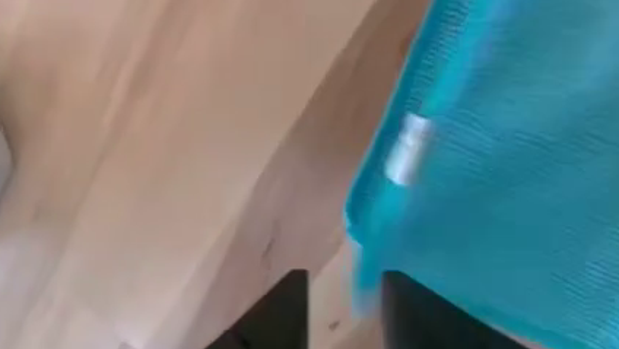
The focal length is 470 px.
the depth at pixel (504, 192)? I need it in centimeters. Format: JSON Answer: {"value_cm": 16.4}
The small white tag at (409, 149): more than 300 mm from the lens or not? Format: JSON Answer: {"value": false}
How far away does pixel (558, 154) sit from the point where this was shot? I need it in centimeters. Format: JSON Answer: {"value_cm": 15.5}
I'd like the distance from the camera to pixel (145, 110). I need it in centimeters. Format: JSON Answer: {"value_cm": 20.7}
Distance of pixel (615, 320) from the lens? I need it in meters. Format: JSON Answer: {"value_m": 0.157}
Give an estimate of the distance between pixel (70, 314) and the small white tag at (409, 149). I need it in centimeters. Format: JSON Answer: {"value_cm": 19.8}
